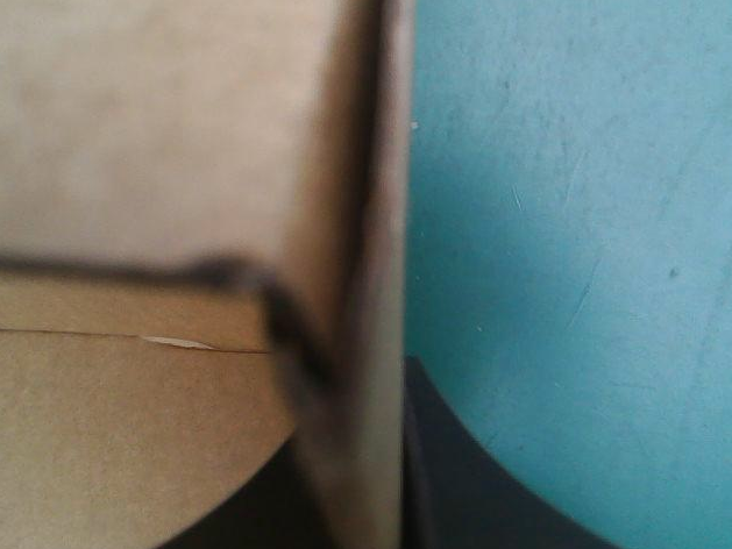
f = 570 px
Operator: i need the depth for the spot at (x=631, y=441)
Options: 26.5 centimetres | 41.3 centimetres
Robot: 26.5 centimetres
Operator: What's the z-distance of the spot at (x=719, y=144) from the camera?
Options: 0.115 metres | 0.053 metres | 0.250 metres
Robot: 0.250 metres
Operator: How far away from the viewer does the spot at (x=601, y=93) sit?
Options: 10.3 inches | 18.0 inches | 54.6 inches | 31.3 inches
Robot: 10.3 inches
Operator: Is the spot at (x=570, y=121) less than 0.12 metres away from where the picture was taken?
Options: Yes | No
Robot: No
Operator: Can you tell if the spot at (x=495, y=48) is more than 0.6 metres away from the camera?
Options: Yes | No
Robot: No
